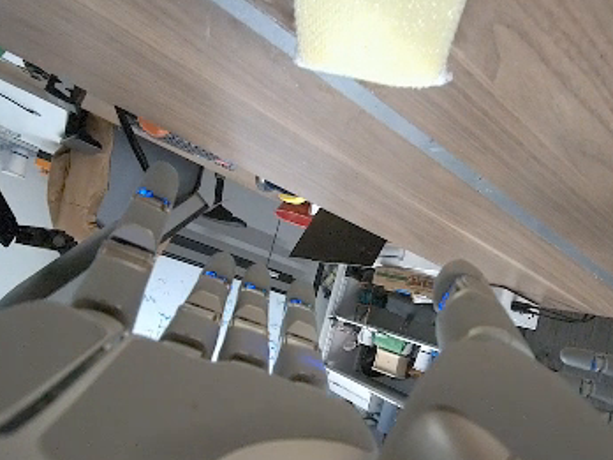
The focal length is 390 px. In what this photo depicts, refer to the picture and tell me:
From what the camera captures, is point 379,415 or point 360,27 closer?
point 360,27

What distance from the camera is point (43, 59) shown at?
37.6cm

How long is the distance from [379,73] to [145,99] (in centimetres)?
27.9

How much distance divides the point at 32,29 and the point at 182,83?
0.116m

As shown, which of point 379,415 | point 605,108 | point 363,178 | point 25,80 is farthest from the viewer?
point 379,415

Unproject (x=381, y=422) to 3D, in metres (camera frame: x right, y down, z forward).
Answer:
(0.412, 0.975, 2.036)

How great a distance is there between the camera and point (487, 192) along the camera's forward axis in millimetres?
351

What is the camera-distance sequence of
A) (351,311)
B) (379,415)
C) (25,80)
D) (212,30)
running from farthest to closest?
(351,311), (379,415), (25,80), (212,30)

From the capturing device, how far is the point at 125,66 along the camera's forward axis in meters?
0.338

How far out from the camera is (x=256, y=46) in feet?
0.841

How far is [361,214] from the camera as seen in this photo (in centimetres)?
52.9

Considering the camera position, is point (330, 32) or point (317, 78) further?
point (317, 78)

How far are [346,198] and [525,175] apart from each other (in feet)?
0.727

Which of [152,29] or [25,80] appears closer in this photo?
[152,29]

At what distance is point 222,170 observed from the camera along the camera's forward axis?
1.228 meters

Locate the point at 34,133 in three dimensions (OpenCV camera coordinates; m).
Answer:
(-0.962, -0.309, 1.456)

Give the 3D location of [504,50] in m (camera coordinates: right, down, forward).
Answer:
(0.095, -0.079, 0.194)

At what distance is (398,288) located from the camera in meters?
1.991

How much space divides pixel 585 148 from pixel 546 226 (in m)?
0.151

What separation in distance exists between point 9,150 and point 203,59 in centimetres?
185.3

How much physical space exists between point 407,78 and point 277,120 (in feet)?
0.558

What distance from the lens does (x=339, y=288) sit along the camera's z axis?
2459 mm

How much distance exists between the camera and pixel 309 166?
0.427 metres
